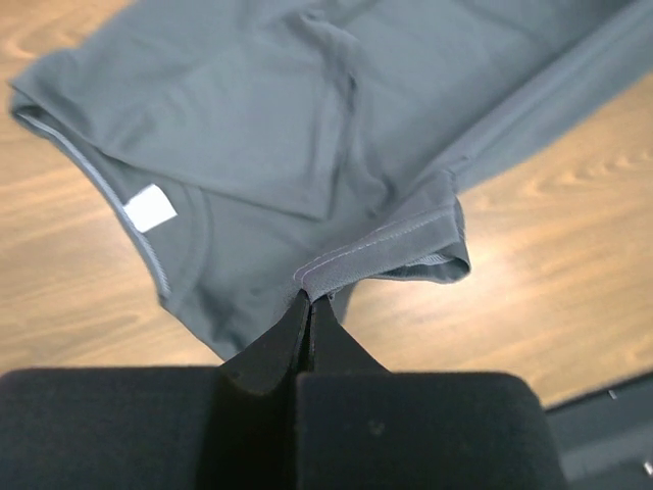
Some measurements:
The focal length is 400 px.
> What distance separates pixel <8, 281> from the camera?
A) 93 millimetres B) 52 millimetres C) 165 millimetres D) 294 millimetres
D)
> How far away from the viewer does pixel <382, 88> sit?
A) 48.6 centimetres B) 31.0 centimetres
B)
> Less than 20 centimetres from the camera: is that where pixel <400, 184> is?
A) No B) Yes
A)
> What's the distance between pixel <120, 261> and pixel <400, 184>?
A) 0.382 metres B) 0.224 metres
B)
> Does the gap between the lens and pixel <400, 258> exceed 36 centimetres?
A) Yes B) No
B)
